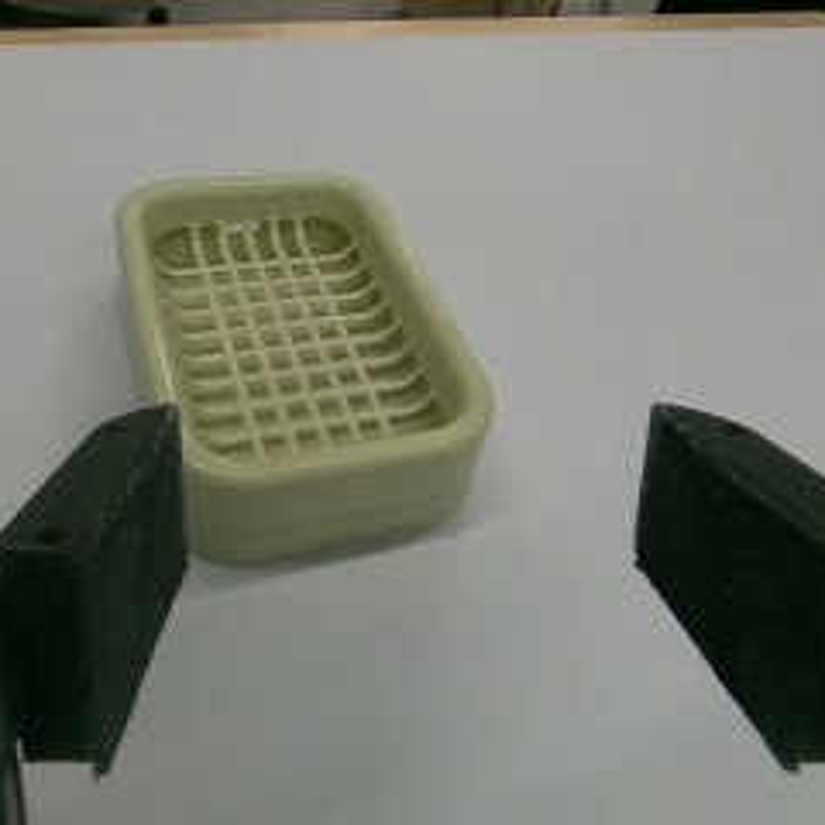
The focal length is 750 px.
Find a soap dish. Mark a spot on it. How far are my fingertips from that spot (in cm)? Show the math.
Where the fingertips would meet: pixel (397, 462), depth ≈ 11.4 cm
Soap dish: pixel (300, 355), depth ≈ 21.7 cm
Ahead = object depth - fingertip depth = 21.7 - 11.4 = 10.3 cm
Right of the fingertips ≈ -1.9 cm
Down from the fingertips ≈ -2.4 cm
Distance = sqrt(ahead^2 + right^2 + down^2) = sqrt(10.3^2 + (-1.9)^2 + (-2.4)^2) = 10.7 cm
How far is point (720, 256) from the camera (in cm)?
30.6
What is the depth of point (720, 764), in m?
0.17
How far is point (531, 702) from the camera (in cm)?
17.2
